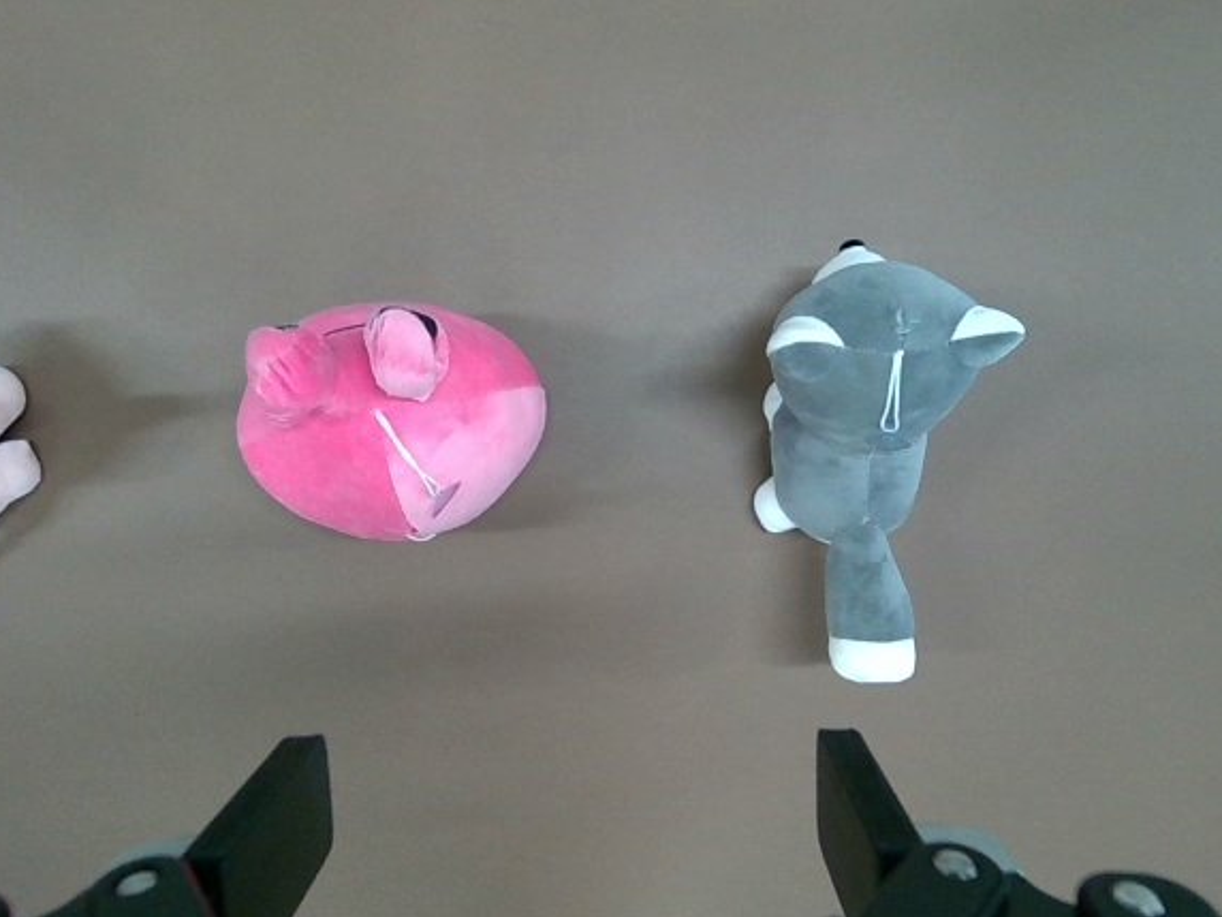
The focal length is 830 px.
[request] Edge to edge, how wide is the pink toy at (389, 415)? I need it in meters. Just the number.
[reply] 0.185
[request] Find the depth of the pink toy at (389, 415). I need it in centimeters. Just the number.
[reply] 45.6
